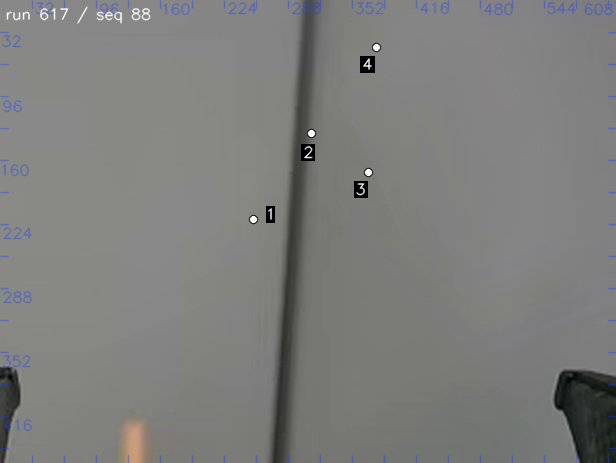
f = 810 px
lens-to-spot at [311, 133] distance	850 mm.
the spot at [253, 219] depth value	826 mm.
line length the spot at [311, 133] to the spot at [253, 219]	107 mm.
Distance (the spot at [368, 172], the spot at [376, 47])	127 mm.
